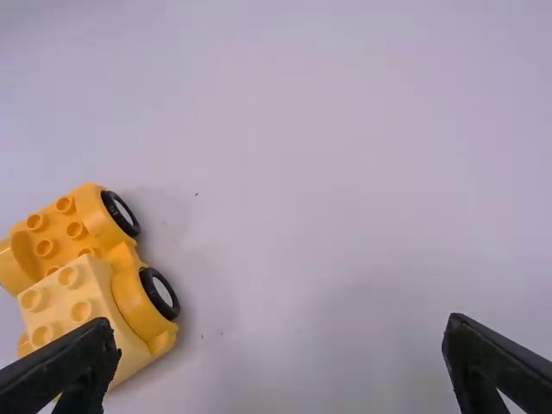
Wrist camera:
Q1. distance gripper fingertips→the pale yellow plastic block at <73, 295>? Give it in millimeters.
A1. 89

